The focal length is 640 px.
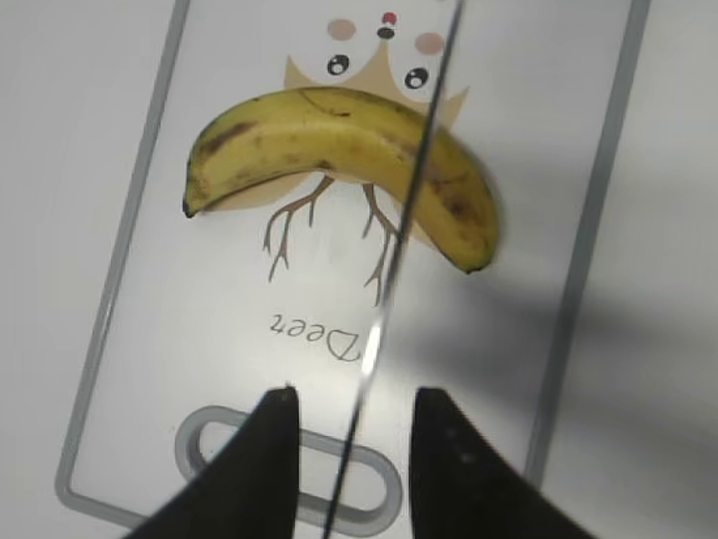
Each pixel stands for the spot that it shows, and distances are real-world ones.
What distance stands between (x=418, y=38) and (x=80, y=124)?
173 mm

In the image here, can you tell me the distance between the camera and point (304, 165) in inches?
10.96

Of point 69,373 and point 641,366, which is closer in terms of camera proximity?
point 641,366

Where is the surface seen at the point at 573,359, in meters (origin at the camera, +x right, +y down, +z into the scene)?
(0.095, 0.040, 0.288)

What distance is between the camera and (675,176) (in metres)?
0.284

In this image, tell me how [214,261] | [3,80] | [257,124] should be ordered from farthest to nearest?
1. [3,80]
2. [214,261]
3. [257,124]

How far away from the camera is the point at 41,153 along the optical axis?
324 mm

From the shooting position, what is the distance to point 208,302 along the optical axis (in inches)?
12.03

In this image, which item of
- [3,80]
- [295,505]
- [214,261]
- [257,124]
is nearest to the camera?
[295,505]

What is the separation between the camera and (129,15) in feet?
1.045

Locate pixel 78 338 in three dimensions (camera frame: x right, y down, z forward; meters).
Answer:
(-0.140, 0.035, 0.319)

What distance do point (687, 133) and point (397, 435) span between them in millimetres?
183

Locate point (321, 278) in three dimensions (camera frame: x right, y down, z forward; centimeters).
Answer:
(-1.7, 0.4, 29.8)

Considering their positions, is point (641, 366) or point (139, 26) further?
point (139, 26)

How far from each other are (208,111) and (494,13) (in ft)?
0.458

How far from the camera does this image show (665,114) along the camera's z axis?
285 mm

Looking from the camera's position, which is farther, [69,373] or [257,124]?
[69,373]

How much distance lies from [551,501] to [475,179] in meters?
0.147

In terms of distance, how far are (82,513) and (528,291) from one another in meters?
0.241

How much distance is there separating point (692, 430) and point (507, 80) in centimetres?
17.1

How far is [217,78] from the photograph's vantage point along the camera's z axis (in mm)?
307

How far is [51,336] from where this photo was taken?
322 millimetres

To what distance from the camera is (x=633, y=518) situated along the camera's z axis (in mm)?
284
